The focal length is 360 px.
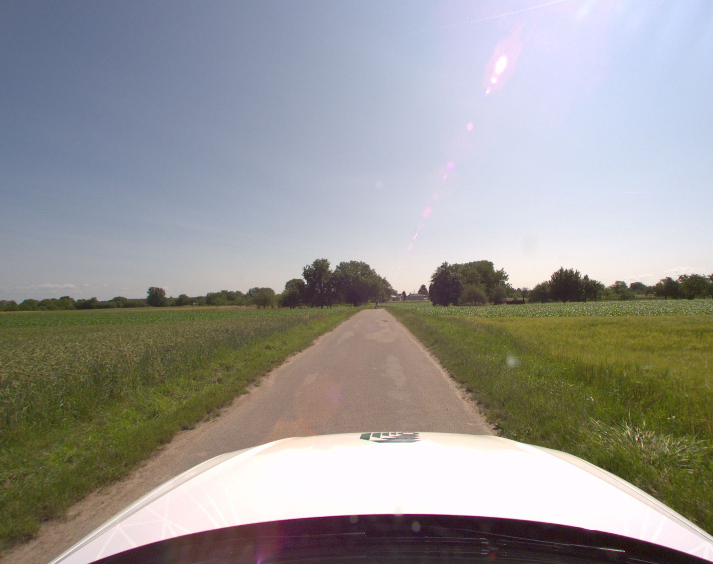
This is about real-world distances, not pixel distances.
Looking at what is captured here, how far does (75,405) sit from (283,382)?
123 inches

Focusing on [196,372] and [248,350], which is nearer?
[196,372]

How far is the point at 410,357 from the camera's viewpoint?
9109mm

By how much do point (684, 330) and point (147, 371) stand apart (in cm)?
1698

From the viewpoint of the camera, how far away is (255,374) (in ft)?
25.0

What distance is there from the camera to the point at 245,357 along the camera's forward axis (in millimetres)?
9533

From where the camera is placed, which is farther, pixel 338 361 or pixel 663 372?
pixel 338 361

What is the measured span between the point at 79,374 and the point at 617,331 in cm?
1513

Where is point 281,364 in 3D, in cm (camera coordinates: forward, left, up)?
(894, 179, -199)

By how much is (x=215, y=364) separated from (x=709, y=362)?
34.7ft

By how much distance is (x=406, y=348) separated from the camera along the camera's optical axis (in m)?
10.6

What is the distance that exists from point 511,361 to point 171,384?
6.33 metres

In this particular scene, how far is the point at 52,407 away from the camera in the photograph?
4.74 metres

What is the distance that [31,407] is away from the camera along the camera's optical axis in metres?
4.77

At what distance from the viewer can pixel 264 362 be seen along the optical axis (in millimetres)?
8649

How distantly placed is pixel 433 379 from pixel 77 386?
5452 millimetres

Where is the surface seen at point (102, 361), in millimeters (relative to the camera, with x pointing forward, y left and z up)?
(6883, 4556, -1436)

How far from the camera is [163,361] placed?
7.52 metres

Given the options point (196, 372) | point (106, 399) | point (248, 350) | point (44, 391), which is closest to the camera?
point (44, 391)

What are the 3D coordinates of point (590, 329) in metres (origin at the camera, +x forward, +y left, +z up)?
(13.25, -9.09, -1.83)

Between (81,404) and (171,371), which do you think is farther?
(171,371)

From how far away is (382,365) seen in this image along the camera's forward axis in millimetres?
8197

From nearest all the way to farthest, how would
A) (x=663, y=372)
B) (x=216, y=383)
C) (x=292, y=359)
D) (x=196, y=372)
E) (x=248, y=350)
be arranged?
(x=663, y=372), (x=216, y=383), (x=196, y=372), (x=292, y=359), (x=248, y=350)
